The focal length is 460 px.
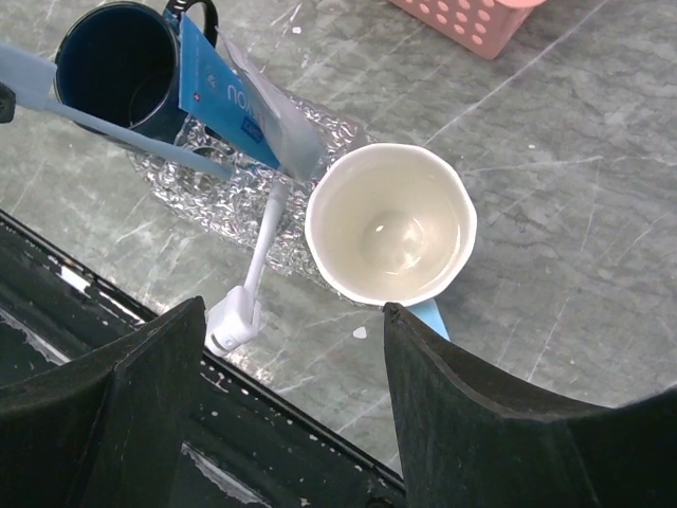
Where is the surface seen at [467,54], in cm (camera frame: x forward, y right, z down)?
(34.8, 9.5, -14.9)

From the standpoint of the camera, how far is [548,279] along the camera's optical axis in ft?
1.08

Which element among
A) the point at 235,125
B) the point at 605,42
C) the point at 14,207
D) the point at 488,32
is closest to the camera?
the point at 235,125

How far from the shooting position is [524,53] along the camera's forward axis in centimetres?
34.3

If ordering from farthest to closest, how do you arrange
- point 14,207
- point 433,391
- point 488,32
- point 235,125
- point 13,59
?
point 14,207, point 488,32, point 235,125, point 13,59, point 433,391

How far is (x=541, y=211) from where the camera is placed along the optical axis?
332 mm

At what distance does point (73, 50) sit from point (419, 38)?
24.8 cm

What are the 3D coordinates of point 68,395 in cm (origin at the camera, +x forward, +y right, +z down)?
(6.9, -4.3, 2.2)

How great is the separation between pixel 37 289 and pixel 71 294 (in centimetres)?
3.3

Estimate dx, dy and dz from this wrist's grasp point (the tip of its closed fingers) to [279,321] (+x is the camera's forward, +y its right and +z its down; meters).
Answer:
(0.200, -0.030, 0.033)

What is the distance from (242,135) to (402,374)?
19.0 centimetres

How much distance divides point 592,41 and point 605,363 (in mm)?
226

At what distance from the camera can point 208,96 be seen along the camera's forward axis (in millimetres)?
228

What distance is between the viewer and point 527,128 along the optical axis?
33.8 centimetres

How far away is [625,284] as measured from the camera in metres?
0.32

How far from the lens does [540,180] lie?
33.4cm

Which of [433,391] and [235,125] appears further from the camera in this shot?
[235,125]

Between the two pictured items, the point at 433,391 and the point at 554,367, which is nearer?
the point at 433,391

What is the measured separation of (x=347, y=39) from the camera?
36.0cm

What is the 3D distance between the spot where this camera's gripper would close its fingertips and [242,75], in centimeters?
11.5

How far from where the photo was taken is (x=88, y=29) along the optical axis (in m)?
0.29

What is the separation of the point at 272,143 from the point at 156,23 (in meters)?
0.14

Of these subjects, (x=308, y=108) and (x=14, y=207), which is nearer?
(x=308, y=108)

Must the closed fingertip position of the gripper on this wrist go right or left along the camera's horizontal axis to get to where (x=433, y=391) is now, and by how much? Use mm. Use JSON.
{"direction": "right", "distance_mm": 33}

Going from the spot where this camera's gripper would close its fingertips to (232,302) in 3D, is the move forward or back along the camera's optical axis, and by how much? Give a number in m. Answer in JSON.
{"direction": "forward", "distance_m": 0.054}

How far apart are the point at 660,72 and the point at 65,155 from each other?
0.47m

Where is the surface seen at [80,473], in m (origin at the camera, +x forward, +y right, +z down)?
(0.067, -0.039, 0.034)
